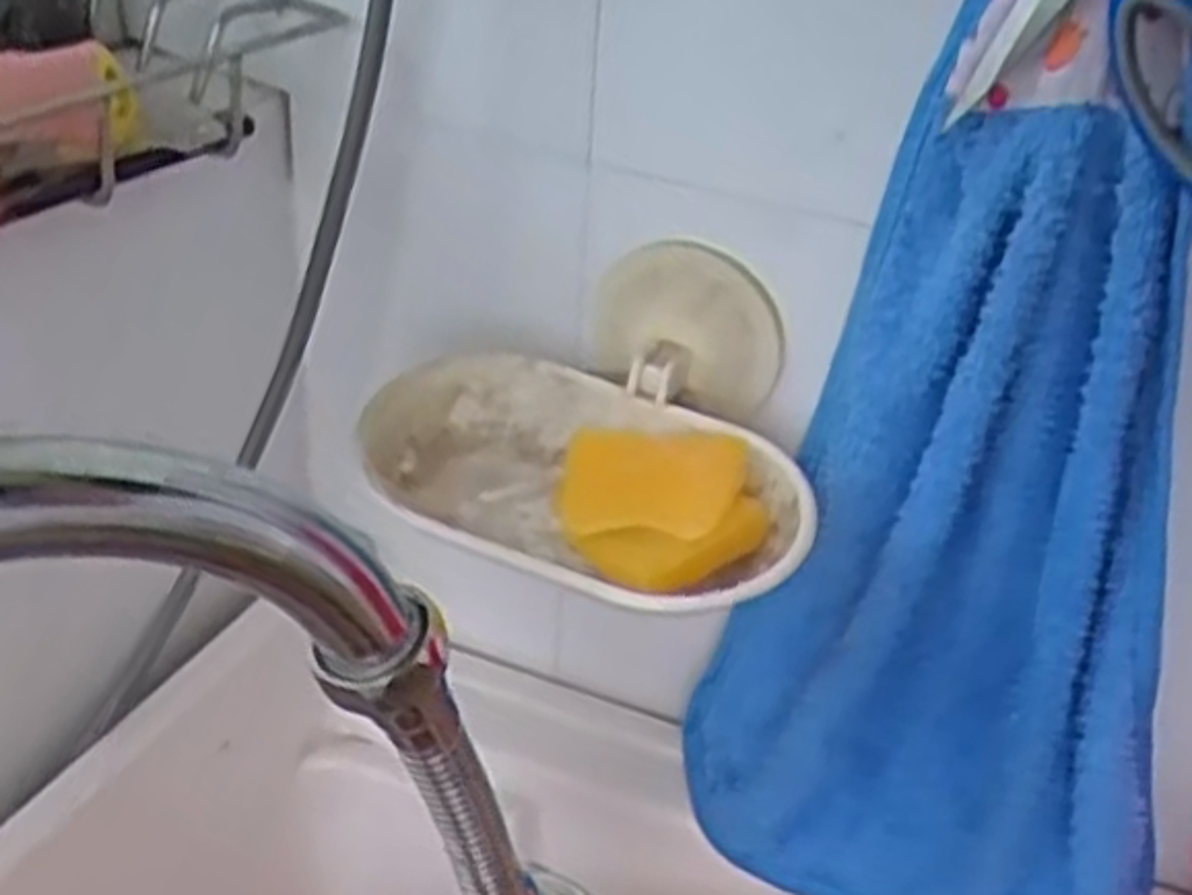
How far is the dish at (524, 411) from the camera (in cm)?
42.7
